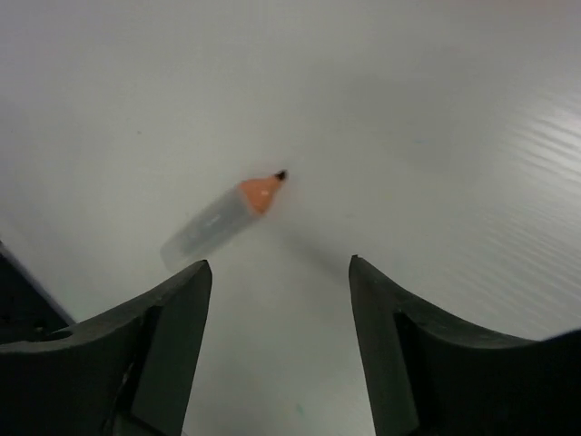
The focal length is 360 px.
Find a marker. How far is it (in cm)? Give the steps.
Location: (245, 203)
Edge pixels: (214, 202), (236, 233)
Apparent span = √((236 - 214)² + (233 - 202)²) = 38 px
Actual span ≈ 2.5 cm
Depth = focal length · actual span / apparent span = 360 · 2.5 / 38 = 23.7 cm
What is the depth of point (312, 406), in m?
0.205
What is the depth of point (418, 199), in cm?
18.5
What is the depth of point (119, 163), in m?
0.266
